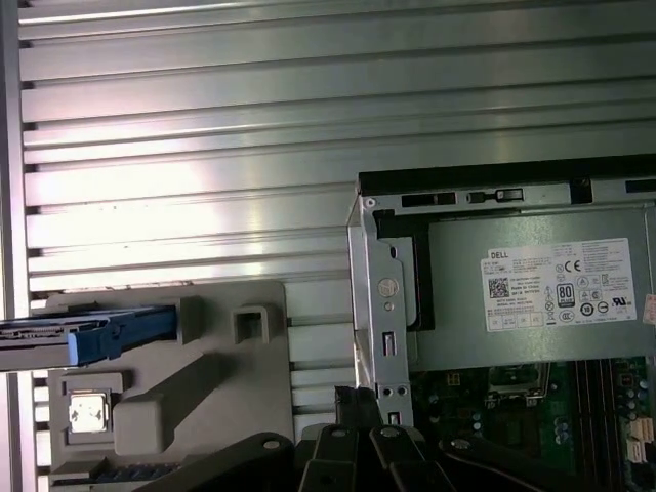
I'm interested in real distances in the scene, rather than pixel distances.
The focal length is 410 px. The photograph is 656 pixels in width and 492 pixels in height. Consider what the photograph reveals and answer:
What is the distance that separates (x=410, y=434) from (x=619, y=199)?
0.17 m

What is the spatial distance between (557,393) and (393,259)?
0.25m

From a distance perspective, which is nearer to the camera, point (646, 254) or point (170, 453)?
point (646, 254)

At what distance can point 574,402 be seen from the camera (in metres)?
0.34

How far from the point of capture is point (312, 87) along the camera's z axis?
0.38m

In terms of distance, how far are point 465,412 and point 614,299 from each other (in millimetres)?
177

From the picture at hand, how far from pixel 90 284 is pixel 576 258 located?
1.266ft

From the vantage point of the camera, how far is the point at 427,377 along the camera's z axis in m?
0.34

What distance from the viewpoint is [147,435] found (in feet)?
0.72

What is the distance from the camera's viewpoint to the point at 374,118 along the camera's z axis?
1.227 feet

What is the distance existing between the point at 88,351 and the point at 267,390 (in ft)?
0.59

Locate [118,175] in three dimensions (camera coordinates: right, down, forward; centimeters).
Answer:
(-19.6, -7.1, 37.6)

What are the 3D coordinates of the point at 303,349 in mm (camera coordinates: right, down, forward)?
(-22, 88, 366)

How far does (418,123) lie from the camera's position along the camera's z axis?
0.37 meters

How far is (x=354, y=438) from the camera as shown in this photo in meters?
0.11

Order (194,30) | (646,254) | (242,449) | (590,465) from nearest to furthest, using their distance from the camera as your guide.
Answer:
(242,449), (646,254), (590,465), (194,30)

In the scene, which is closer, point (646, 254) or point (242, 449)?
point (242, 449)

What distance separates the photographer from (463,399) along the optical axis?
34.1 cm

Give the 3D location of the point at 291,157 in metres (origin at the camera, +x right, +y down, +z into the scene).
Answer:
(-0.034, -0.087, 0.374)

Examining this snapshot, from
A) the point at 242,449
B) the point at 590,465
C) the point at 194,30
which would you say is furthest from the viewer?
the point at 194,30

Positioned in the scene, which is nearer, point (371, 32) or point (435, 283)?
point (435, 283)

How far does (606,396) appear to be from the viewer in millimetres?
337

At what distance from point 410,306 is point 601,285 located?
10.2cm
